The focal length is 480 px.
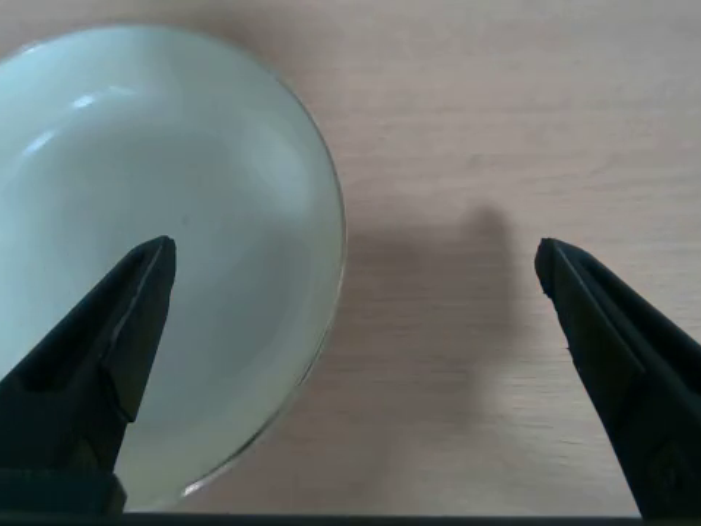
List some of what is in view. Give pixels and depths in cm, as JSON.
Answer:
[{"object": "dish", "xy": [50, 250], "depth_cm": 14.5}]

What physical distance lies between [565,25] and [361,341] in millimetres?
127

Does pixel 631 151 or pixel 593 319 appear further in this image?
pixel 631 151

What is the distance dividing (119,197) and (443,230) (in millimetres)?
103

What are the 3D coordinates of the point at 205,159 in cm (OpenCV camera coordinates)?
(-4.7, -3.3, 15.2)

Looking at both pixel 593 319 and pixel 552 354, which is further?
pixel 552 354

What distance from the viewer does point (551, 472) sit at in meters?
0.126

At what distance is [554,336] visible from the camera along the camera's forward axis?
0.444 feet

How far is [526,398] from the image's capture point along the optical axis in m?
0.131

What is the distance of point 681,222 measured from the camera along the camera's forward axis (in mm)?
144

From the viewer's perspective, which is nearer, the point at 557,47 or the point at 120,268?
the point at 120,268

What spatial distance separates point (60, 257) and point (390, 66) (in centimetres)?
12.4

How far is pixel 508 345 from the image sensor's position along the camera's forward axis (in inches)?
5.32

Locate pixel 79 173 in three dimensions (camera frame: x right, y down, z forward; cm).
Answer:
(-8.9, -3.0, 15.1)

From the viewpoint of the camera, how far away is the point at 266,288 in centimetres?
14.0

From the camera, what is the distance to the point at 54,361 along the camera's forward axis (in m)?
0.078

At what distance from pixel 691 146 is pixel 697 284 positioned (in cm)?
4.4

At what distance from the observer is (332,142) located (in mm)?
154
